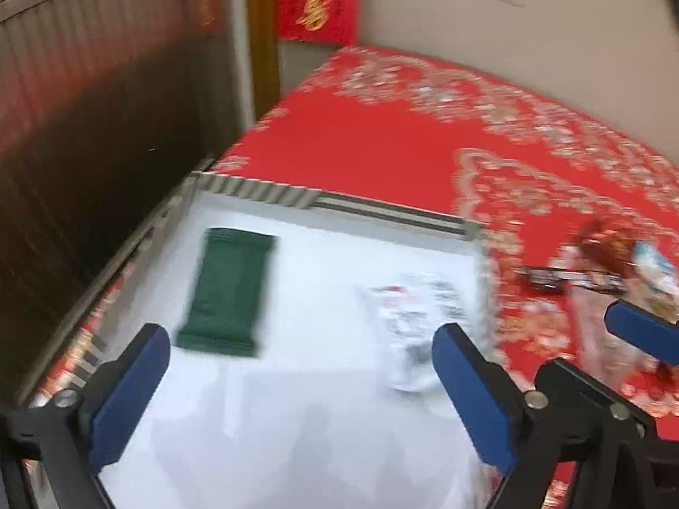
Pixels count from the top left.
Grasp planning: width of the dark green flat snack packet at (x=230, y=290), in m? 0.047m.
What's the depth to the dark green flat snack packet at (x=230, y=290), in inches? 8.4in.
